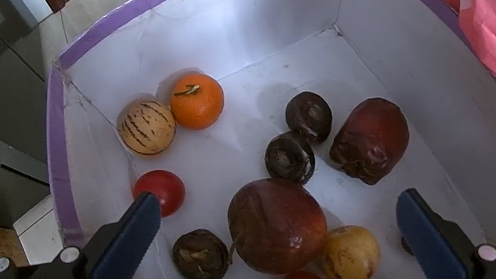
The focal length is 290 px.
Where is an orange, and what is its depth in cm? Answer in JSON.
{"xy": [197, 101], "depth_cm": 21.0}
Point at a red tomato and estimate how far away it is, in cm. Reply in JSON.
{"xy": [162, 191], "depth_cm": 18.4}
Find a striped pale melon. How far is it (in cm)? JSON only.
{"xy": [148, 128], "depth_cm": 19.3}
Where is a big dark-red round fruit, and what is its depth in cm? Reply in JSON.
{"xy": [276, 226], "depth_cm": 15.3}
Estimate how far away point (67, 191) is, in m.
0.108
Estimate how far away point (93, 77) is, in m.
0.162
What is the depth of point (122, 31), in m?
0.157
